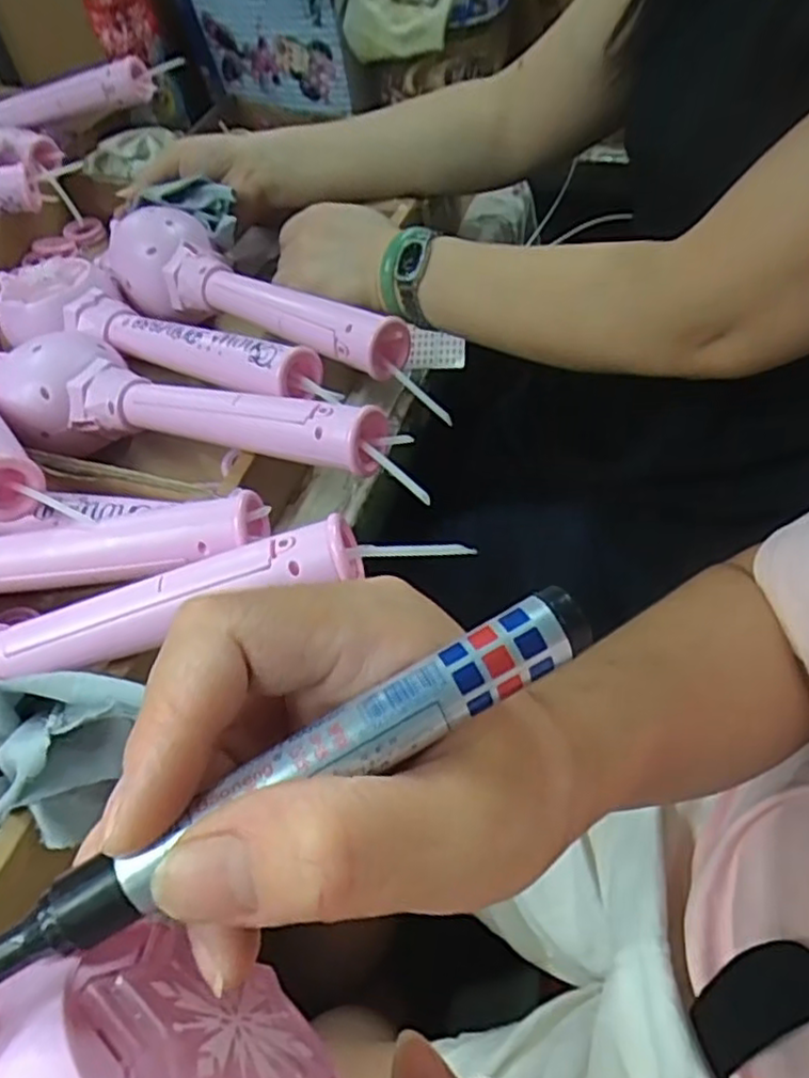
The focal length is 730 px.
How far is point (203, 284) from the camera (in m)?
0.486
